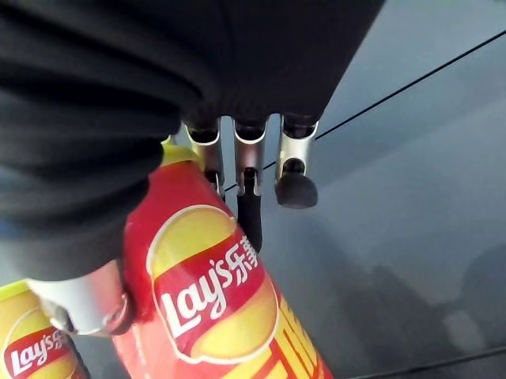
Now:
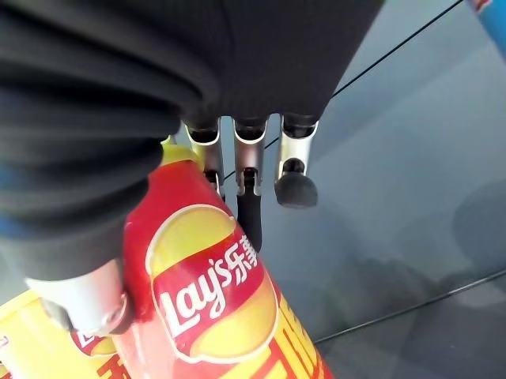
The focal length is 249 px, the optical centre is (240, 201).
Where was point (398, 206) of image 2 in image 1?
[388, 250]
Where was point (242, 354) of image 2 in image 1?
moved
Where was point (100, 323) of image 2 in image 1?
on the gripper
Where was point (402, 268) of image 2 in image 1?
[385, 318]
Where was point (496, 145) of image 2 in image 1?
[499, 201]
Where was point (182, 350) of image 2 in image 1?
moved
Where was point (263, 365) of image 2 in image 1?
moved
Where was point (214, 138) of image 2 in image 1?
on the gripper
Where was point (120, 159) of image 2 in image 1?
on the gripper
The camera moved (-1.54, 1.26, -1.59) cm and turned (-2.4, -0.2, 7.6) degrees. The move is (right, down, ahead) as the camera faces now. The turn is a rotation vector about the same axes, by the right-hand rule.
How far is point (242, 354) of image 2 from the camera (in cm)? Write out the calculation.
Match in image 1: it moved, so can't triangulate
Estimated depth ≈ 7.8 cm
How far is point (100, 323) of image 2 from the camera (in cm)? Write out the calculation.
Match in image 1: it moves with the camera, so can't triangulate
Estimated depth ≈ 7.4 cm
